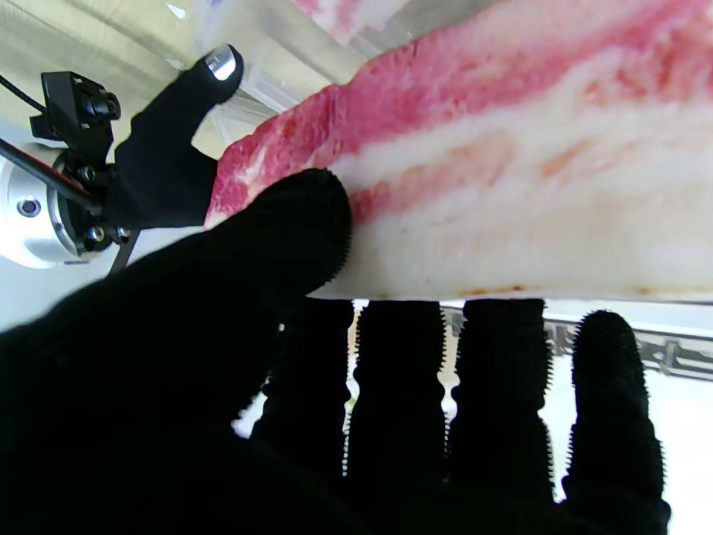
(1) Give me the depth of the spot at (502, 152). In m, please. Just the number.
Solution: 0.095
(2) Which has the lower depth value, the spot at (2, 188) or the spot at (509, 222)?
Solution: spot at (509, 222)
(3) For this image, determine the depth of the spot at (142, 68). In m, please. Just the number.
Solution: 0.384
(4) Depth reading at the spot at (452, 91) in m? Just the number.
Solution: 0.102
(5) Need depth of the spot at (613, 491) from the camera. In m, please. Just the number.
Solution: 0.103
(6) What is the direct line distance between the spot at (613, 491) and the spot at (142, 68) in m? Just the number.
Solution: 0.460
